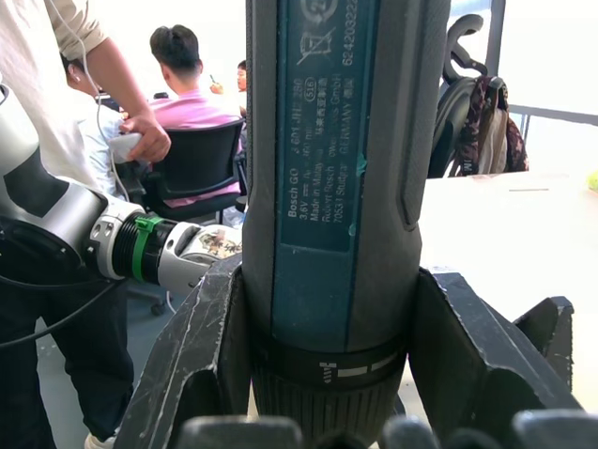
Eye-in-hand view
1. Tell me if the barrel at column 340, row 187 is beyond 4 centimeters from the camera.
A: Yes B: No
A
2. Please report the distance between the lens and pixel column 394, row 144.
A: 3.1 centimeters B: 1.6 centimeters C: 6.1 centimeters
C
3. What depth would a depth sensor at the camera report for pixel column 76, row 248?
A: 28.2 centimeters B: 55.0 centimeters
A
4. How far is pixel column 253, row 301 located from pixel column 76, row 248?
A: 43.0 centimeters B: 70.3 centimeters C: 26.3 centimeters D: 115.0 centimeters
C
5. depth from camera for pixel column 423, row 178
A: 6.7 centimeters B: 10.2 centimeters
A
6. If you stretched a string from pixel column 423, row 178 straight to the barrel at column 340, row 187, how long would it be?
1.6 centimeters
